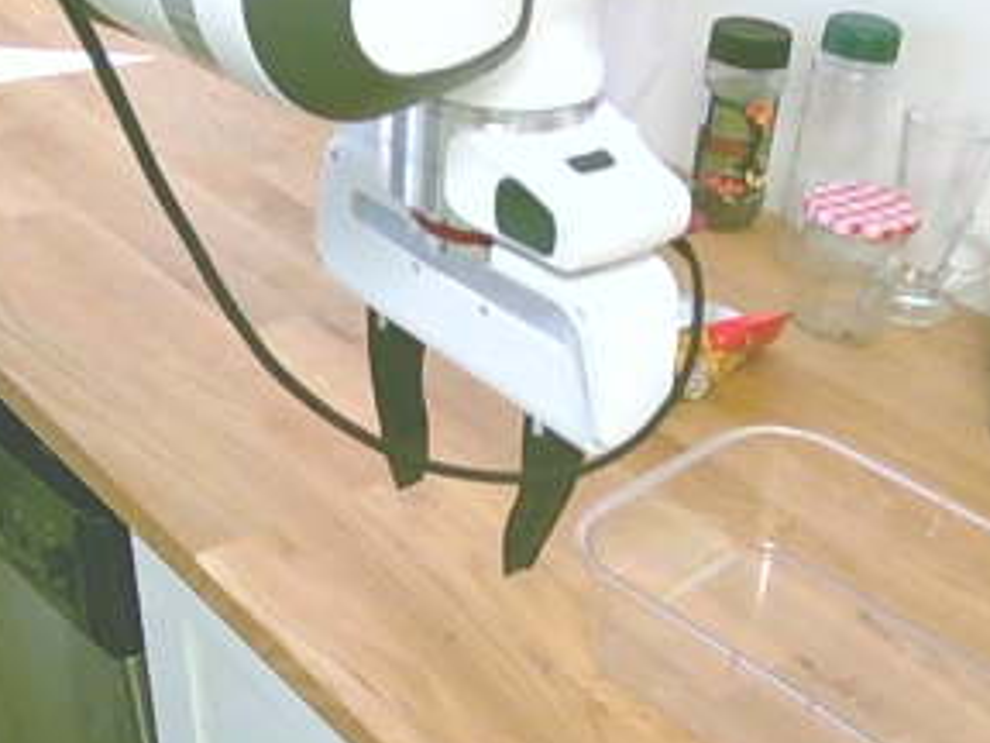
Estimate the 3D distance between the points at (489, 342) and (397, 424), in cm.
10.5
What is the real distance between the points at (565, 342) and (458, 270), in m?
0.069
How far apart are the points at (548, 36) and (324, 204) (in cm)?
17.0
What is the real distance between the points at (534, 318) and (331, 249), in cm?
13.7
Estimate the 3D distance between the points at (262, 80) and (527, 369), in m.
0.165
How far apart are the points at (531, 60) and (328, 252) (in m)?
0.177
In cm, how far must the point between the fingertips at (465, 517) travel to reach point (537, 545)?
5.0
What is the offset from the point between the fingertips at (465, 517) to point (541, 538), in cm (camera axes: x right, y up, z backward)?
3.8, -1.1, 3.4
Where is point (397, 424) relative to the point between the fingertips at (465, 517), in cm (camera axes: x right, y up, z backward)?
-3.3, 4.5, 0.5
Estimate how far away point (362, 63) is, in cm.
41.2
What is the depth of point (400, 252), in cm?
58.8
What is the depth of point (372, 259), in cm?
60.4
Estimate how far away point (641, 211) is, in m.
0.500
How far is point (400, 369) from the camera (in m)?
0.633
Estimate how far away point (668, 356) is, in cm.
53.5
